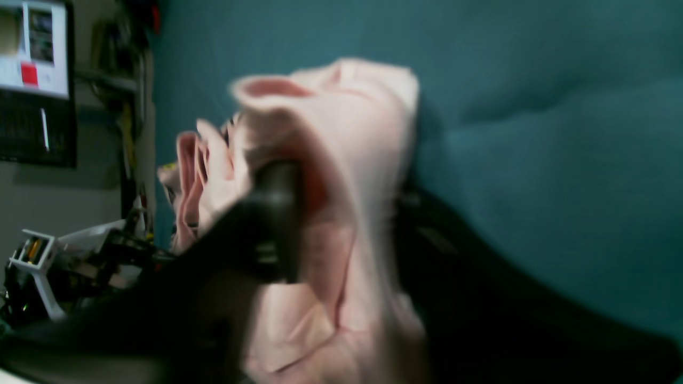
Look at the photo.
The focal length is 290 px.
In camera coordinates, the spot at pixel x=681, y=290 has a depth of 5.0cm.
